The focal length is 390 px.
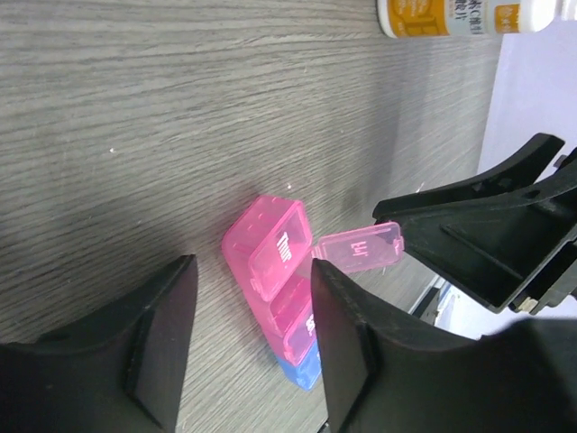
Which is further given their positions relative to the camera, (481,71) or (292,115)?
(481,71)

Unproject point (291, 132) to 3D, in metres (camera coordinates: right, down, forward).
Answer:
(0.001, -0.041, 0.188)

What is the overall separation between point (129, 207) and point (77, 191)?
1.8 centimetres

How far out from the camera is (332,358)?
0.109m

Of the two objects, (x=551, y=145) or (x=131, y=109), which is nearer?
(x=131, y=109)

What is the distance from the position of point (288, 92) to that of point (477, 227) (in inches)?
5.22

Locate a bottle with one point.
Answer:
(453, 13)

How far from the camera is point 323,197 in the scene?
23.0cm

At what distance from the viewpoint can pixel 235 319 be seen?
18.4 centimetres

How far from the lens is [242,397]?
0.205 metres

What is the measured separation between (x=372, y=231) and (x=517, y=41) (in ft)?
1.714

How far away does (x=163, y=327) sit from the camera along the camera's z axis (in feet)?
0.309

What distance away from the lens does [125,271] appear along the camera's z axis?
4.98 inches

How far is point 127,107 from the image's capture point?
0.375ft

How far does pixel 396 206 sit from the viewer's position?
0.267 meters

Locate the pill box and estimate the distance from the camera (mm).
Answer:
[274,262], 161 mm

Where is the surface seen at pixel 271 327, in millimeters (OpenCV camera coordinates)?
(-8, 52, 181)

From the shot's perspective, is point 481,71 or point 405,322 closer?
point 405,322

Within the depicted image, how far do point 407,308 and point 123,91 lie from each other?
0.419 m
